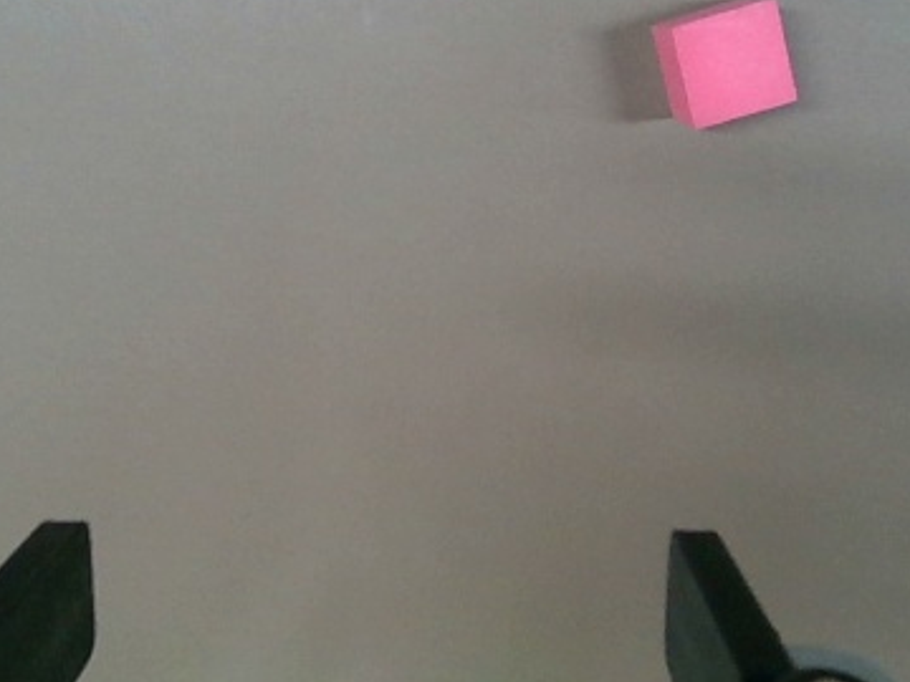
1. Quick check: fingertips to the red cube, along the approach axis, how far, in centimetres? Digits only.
39.4
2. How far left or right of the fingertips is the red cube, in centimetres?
right: 16.8
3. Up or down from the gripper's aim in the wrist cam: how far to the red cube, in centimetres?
up: 11.3
